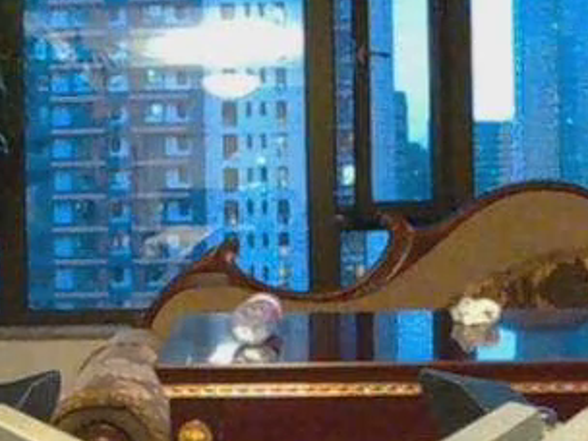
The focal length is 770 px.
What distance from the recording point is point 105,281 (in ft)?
10.553

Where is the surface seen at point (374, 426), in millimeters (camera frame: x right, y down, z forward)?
(99, 261, 988)

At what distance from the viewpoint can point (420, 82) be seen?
3304mm

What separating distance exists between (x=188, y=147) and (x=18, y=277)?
0.919m

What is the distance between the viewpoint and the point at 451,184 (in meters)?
3.325

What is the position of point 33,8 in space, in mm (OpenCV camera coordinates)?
(-1105, -904, 3123)

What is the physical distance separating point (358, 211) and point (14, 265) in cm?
147.1

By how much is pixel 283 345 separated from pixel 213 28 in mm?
2369

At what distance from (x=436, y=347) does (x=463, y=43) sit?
2452 millimetres

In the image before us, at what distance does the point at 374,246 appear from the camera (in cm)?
331.7

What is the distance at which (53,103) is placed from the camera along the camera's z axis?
3153 millimetres

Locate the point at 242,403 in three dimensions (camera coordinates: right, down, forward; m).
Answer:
(-0.068, 0.236, 0.988)

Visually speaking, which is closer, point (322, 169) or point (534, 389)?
point (534, 389)

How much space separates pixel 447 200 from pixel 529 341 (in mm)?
2231

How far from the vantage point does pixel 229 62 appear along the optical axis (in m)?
3.245

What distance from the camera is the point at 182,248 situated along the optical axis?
325.2 cm

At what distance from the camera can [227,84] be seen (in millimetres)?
3248

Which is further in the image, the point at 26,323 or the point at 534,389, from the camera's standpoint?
the point at 26,323

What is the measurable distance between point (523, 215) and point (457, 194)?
74.7cm

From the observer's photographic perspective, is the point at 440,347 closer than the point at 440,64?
Yes

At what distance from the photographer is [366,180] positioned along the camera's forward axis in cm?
311.4
